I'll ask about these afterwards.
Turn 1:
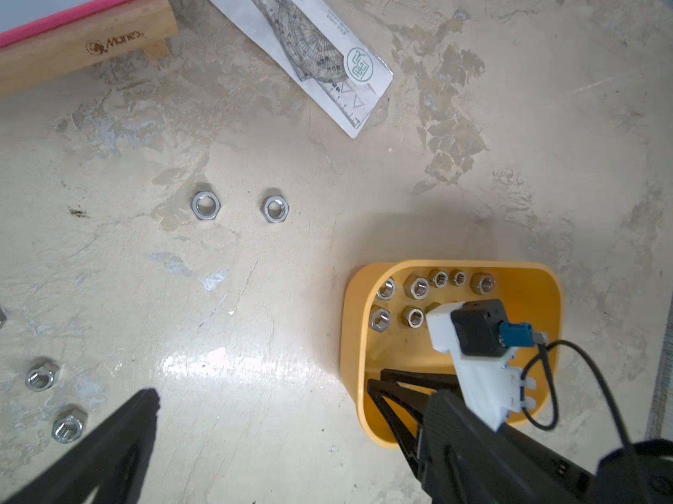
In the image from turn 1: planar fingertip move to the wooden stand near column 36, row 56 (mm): left by 158; up by 106
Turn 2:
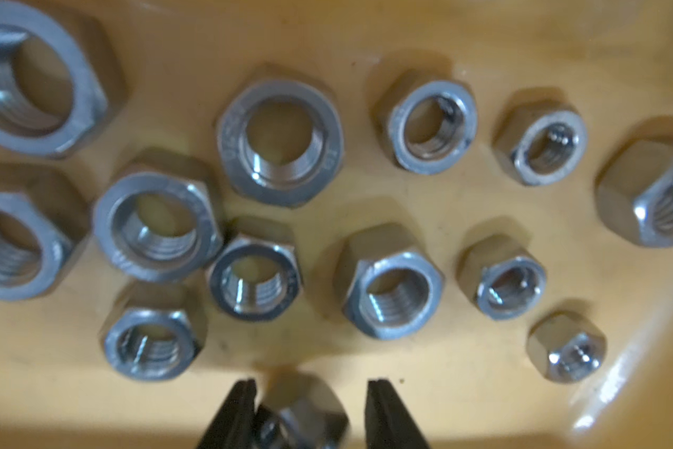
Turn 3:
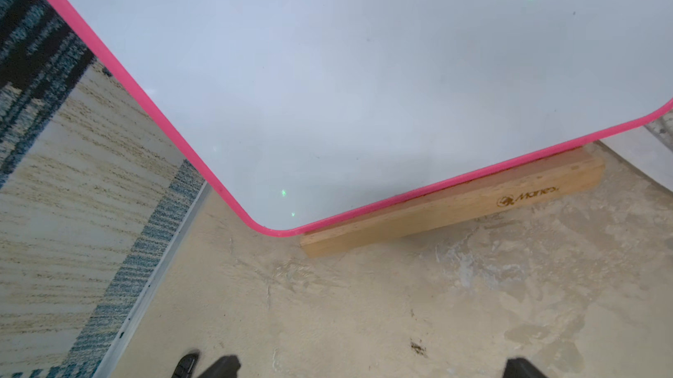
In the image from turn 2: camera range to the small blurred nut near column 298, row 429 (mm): 92
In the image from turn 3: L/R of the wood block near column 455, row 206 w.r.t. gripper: right
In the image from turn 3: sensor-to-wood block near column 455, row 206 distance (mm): 173
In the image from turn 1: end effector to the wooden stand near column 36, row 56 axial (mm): 139
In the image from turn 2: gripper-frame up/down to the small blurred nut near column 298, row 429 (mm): down by 4
